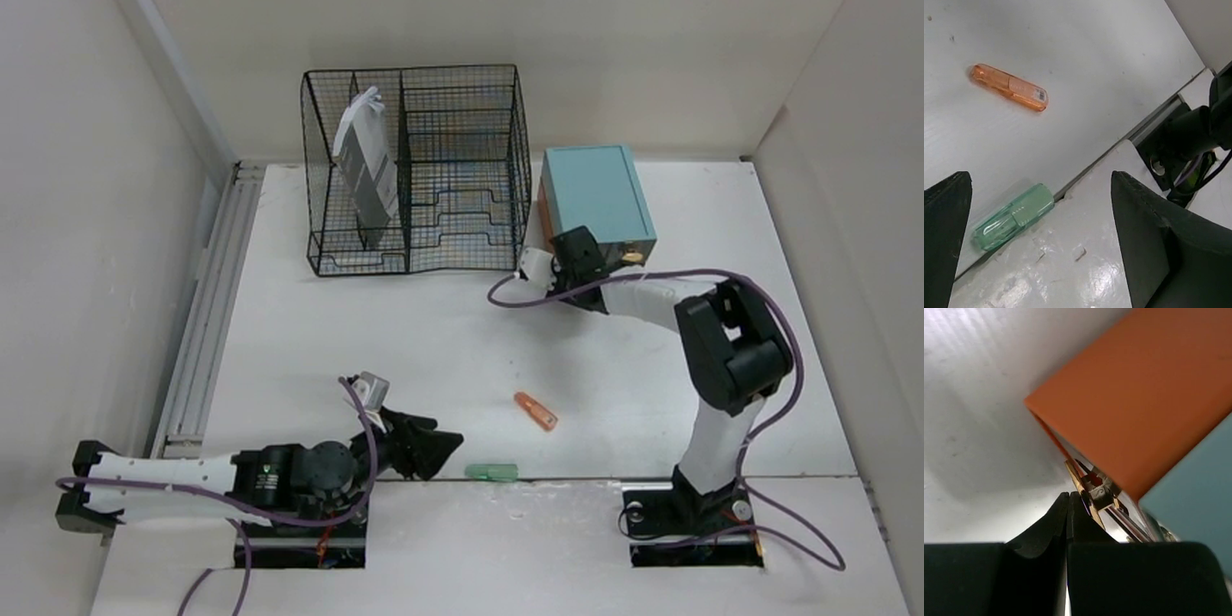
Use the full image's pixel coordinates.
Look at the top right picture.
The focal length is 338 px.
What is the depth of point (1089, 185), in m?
0.362
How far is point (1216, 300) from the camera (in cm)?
5.7
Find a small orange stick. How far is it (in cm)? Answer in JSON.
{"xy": [1008, 87], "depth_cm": 33.4}
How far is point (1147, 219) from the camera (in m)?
0.091
